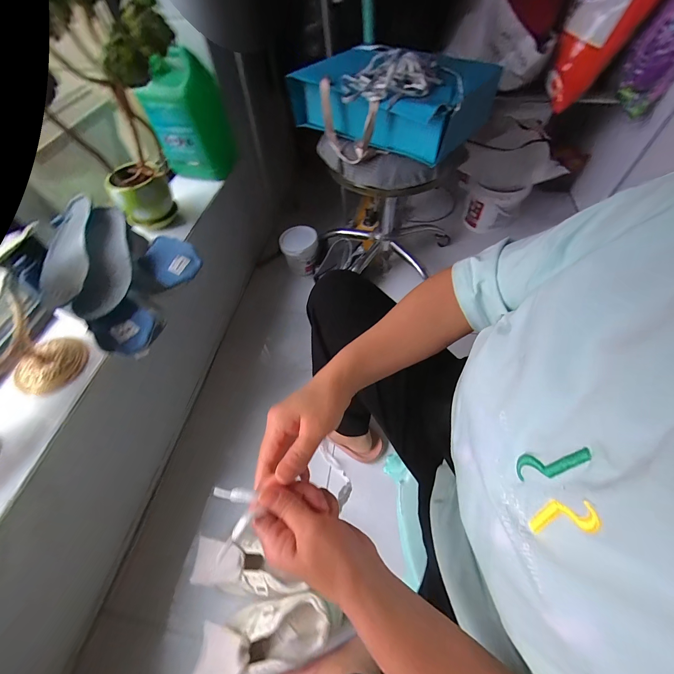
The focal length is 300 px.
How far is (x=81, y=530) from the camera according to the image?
2.053 feet

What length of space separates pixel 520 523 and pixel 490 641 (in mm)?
160

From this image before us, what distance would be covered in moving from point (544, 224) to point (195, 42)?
1202 mm

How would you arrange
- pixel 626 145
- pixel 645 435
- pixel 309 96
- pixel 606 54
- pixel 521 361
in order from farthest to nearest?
pixel 626 145 → pixel 606 54 → pixel 309 96 → pixel 521 361 → pixel 645 435

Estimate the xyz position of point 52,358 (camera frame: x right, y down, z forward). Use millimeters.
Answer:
(-505, 38, 537)

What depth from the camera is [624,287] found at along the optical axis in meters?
0.19

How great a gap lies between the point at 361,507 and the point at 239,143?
3.277 ft

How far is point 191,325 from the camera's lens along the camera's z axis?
909 mm

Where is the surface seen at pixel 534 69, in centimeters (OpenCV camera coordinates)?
(55.1, -74.4, 84.2)

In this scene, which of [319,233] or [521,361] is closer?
[521,361]

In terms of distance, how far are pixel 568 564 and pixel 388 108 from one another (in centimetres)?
68.8

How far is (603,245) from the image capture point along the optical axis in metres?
0.21

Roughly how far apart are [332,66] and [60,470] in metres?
1.07

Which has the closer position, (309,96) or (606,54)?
(309,96)

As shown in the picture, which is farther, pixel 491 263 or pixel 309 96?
pixel 309 96

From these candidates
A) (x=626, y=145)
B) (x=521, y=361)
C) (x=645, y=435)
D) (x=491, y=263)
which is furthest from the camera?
(x=626, y=145)

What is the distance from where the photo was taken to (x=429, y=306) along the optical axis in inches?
13.48

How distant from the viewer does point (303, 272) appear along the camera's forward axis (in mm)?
1063

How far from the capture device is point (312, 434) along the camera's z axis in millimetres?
280

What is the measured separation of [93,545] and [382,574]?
2.295ft

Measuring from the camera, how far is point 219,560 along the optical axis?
1.982 ft

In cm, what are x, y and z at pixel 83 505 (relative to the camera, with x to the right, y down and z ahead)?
(-53.8, 35.8, 64.3)

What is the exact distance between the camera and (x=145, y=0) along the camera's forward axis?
0.53 metres
